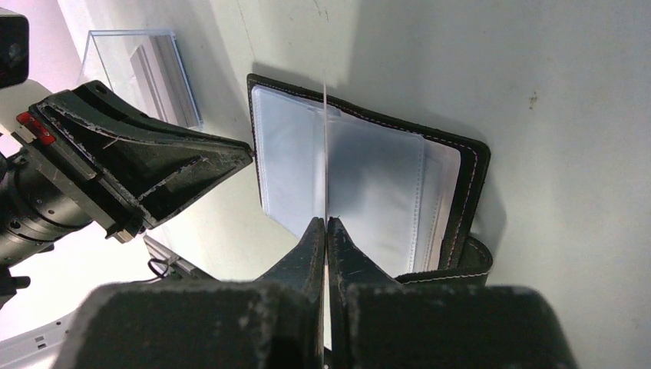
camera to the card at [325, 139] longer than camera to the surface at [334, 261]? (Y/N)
Y
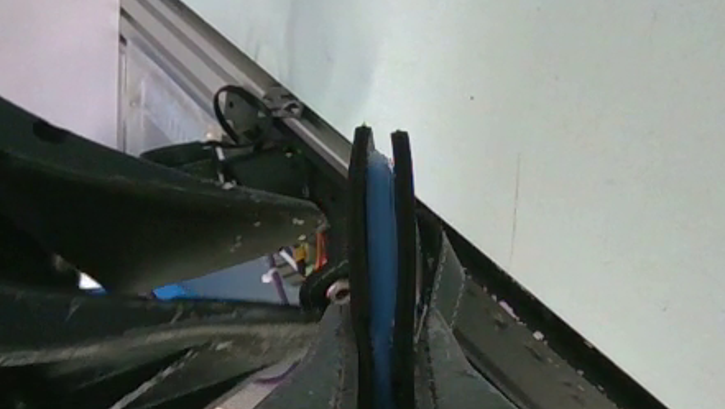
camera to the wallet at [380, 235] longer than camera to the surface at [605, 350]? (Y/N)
N
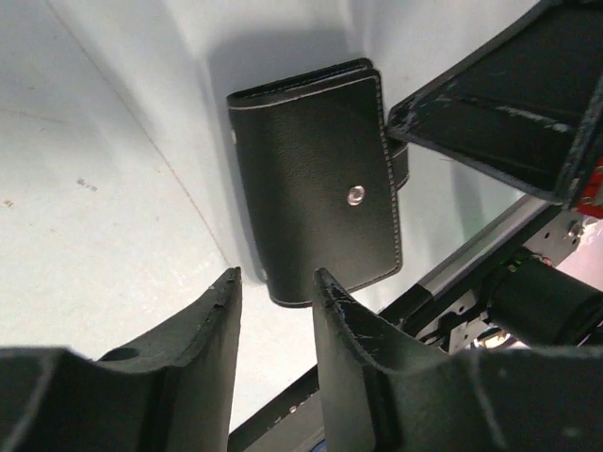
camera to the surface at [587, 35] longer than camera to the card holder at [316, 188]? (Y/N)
N
